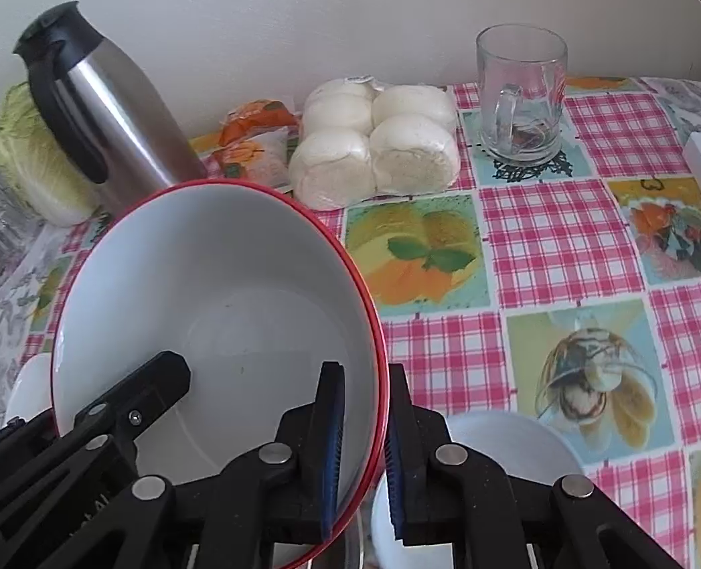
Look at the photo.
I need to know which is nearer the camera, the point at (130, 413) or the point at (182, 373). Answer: The point at (130, 413).
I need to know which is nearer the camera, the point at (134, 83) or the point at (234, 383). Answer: The point at (234, 383).
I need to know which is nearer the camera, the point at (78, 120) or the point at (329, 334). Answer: The point at (329, 334).
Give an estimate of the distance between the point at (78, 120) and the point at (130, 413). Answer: 29.5 cm.
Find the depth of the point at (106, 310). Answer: 13.1 cm.
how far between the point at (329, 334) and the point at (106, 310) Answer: 8.3 cm.
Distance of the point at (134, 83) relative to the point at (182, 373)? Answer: 33.8 cm.
